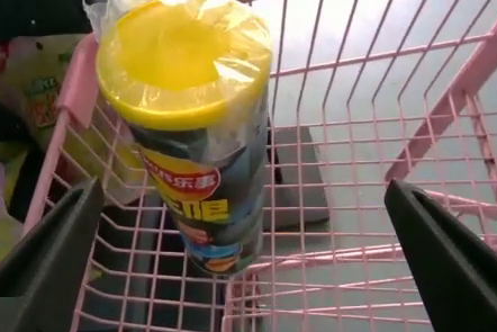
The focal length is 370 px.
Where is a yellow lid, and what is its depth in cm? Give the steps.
Pixel: (184, 51)
Endpoints: (97, 65), (269, 65)
Size in the image = 269 − 97 = 172 px
Physical size ≈ 6.5 cm
Distance from the camera = focal length × physical size ÷ size in the image = 370 × 6.5 ÷ 172 = 14.0 cm
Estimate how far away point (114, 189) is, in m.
0.441
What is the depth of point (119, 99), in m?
0.133
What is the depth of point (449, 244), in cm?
9.2
